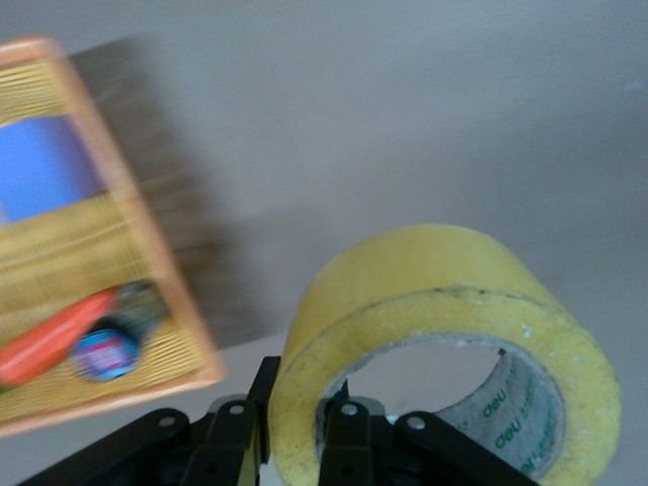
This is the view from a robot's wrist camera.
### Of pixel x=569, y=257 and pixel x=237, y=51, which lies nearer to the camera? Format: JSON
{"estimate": "pixel x=237, y=51"}

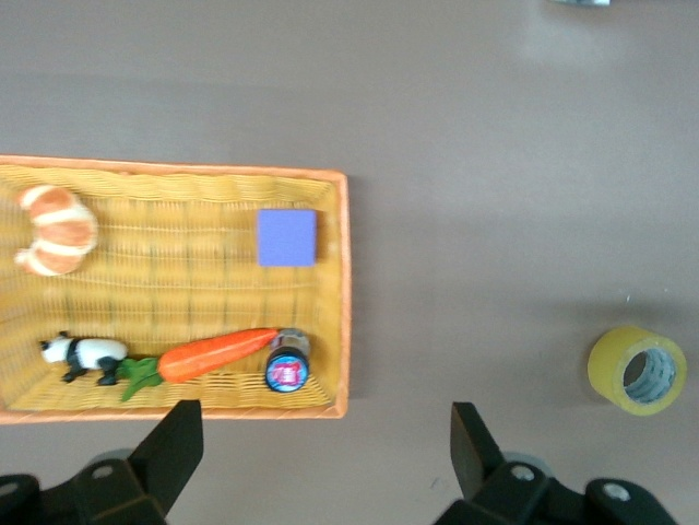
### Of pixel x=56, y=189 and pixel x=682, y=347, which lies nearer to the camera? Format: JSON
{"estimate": "pixel x=56, y=189"}

